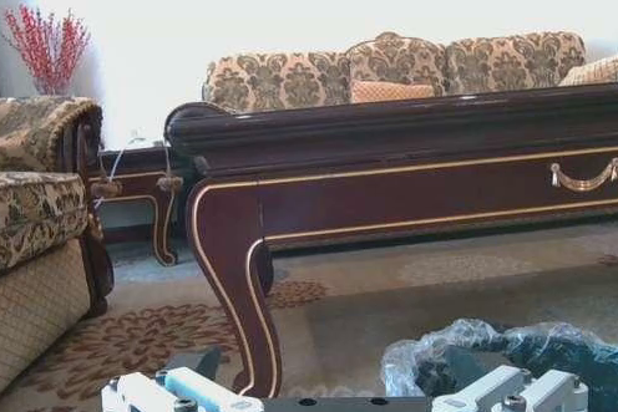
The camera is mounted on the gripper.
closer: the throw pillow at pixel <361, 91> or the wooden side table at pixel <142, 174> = The wooden side table.
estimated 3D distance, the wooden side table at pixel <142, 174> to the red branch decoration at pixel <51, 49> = 45.3 inches.
